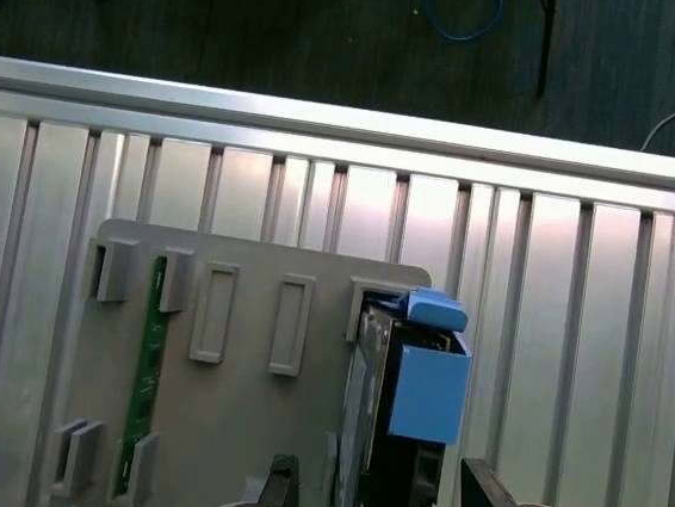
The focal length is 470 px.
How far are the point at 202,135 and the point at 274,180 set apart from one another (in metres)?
0.054

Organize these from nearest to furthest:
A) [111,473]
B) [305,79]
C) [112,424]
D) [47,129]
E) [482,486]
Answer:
[482,486] → [111,473] → [112,424] → [47,129] → [305,79]

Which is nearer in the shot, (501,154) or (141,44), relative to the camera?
(501,154)

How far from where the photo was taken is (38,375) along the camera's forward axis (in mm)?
291

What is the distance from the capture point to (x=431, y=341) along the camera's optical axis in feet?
0.455

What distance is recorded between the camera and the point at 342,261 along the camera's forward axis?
28.7cm

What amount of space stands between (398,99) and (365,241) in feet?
3.068

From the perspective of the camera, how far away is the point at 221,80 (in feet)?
3.807

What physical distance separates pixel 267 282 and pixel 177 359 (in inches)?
2.81

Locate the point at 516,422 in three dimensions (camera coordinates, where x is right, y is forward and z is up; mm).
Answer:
(112, 286, -105)

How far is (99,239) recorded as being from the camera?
0.266m

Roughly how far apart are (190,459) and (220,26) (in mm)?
1140

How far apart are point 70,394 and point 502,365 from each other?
26.4cm

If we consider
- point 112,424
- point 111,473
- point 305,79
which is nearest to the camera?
point 111,473

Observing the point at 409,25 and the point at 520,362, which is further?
the point at 409,25

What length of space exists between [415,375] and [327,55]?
1150 millimetres

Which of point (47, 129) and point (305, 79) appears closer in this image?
point (47, 129)

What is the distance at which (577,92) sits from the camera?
45.00 inches

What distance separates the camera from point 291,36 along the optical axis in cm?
116.7

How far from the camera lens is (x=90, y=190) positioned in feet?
0.984

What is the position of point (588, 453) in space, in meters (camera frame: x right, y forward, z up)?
(0.157, 0.284, -0.125)

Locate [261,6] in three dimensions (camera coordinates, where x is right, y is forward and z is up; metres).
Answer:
(-0.185, 1.177, 0.606)

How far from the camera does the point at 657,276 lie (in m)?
0.292
